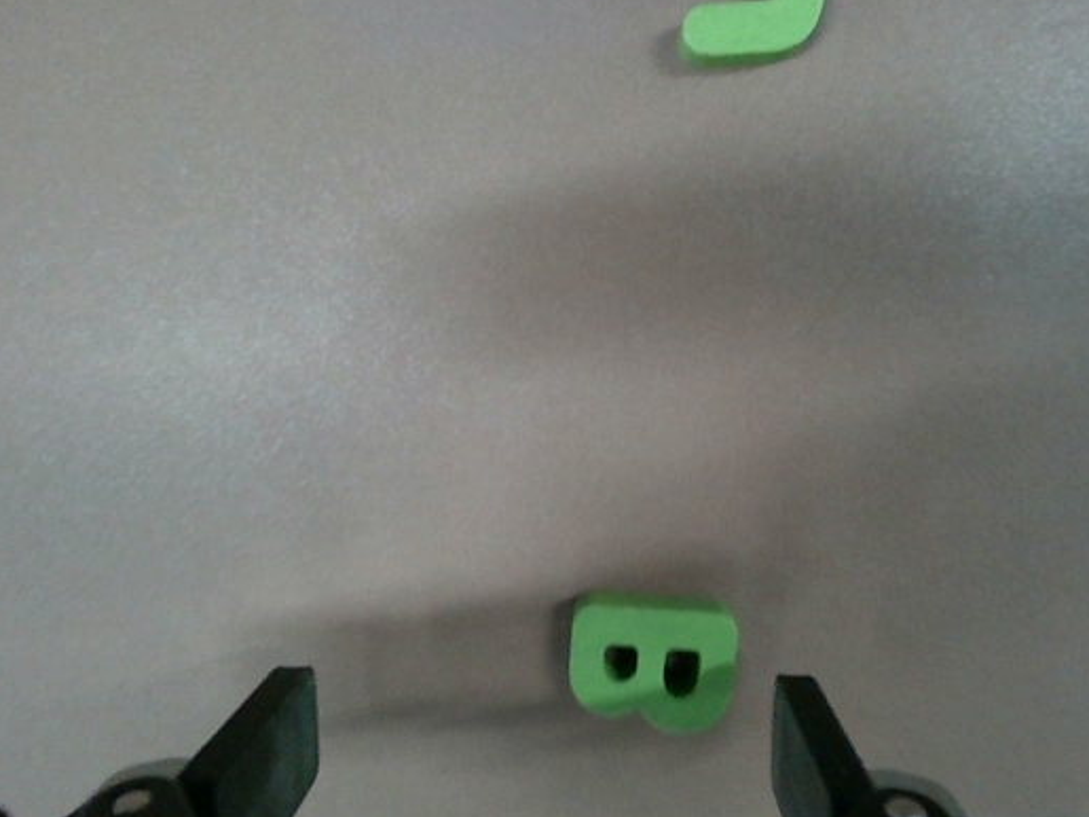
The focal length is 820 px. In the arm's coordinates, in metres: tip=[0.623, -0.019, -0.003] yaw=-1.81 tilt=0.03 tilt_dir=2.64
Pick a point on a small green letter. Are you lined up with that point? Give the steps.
Small green letter: at (654, 657)
Going straight down, the gripper lands at: (546, 707)
Error right in the image ≈ 0.022 m
Error up in the image ≈ 0.015 m
Image right, in the arm's axes = (cos(yaw), sin(yaw)) = (cos(-1.81), sin(-1.81)) = (-0.237, -0.972)
Image up, in the arm's axes = (-sin(yaw), cos(yaw)) = (0.972, -0.237)
Move = error right * image right + error up * image up = 0.022 * (-0.237, -0.972) + 0.015 * (0.972, -0.237) = (0.009, -0.025) m
Target = tip + move = (0.623, -0.019) + (0.009, -0.025) = (0.632, -0.044) m
Length of the move = sqrt(0.009^2 + (-0.025)^2) = 0.027 m
Lined up (within 0.02 m)? 0.027 >= 0.02, so no
